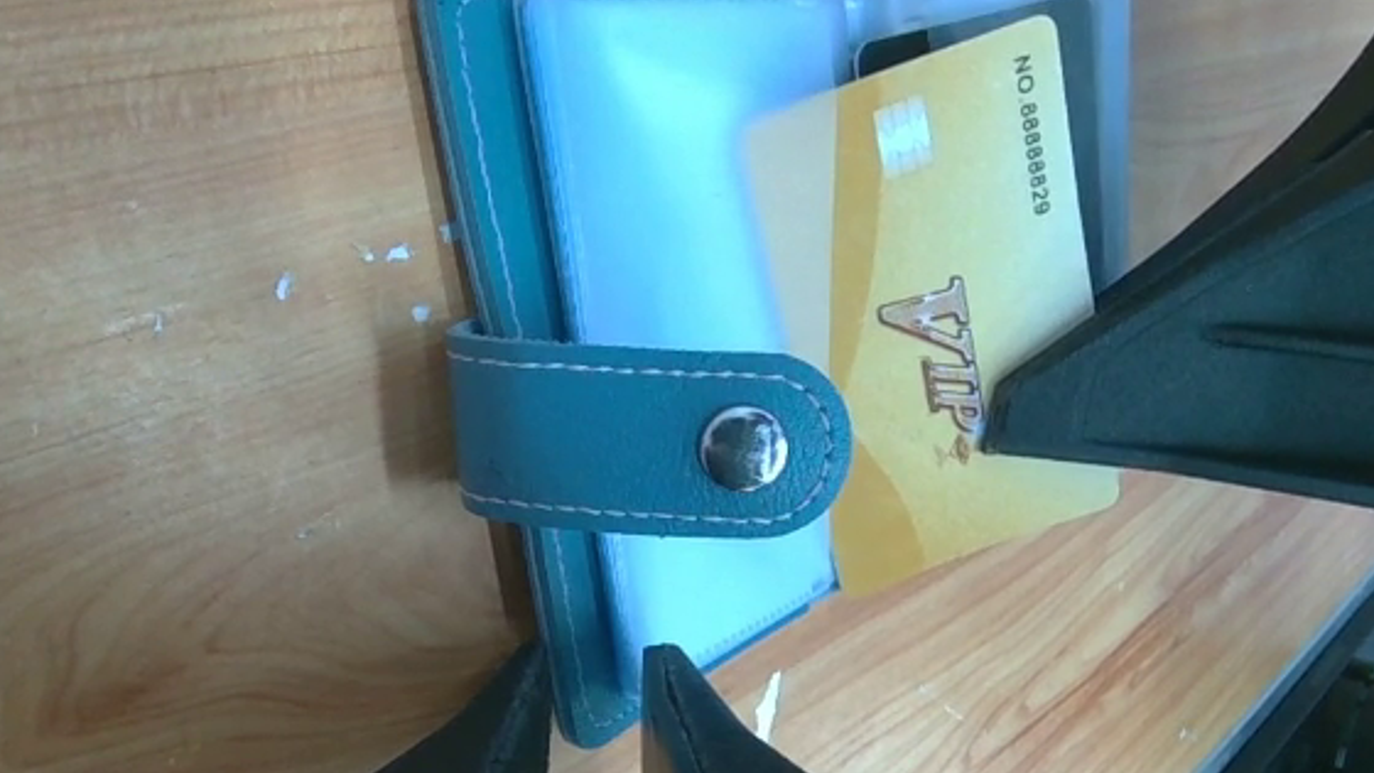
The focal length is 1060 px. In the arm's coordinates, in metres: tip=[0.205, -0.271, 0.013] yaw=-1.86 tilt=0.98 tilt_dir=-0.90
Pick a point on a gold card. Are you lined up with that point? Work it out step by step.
Gold card: at (909, 173)
Spot straight below the gripper: (587, 665)
Offset right in the picture ≈ 0.051 m
Offset up in the picture ≈ 0.073 m
Picture right, in the arm's axes = (cos(yaw), sin(yaw)) = (cos(-1.86), sin(-1.86)) = (-0.285, -0.958)
Picture up, in the arm's axes = (-sin(yaw), cos(yaw)) = (0.958, -0.285)
Move = offset right * picture right + offset up * picture up = 0.051 * (-0.285, -0.958) + 0.073 * (0.958, -0.285) = (0.055, -0.070) m
Goal = tip + move = (0.205, -0.271) + (0.055, -0.070) = (0.260, -0.341) m
Distance to move = sqrt(0.055^2 + (-0.070)^2) = 0.089 m
Lined up (within 0.02 m)? 0.089 >= 0.02, so no
